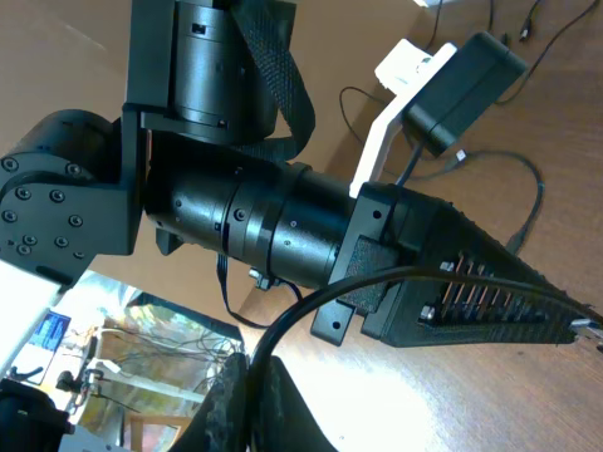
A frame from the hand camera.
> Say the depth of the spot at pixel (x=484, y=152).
58 centimeters
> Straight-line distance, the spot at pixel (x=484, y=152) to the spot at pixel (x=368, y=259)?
49 centimeters
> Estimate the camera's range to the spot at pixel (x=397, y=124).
17 centimeters
